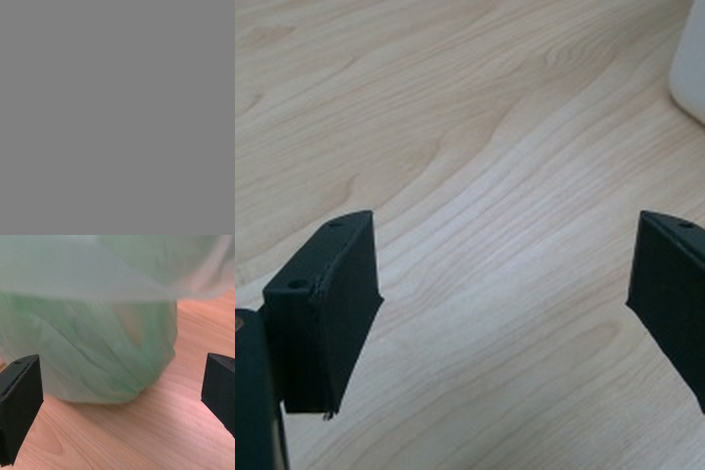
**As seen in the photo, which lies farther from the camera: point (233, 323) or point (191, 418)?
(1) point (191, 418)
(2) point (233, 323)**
(2) point (233, 323)

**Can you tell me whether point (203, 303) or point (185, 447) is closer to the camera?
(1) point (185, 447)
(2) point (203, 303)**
(1) point (185, 447)

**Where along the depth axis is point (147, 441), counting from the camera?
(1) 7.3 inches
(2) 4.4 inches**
(1) 7.3 inches

